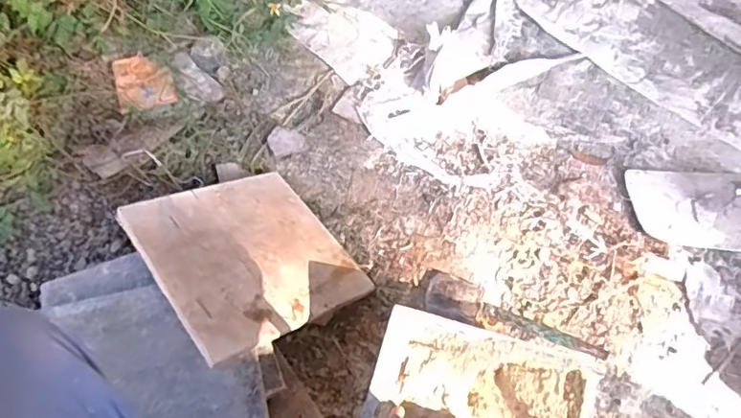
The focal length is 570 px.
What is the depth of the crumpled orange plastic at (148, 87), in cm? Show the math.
Endpoints: (115, 87), (172, 76)
Physical size ≈ 9.4 cm
Size in pixels = √((172 - 115)² + (87 - 76)²) = 58 px
Distance from the camera = focal length · physical size / size in pixels = 570 · 9.4 / 58 = 92.4 cm
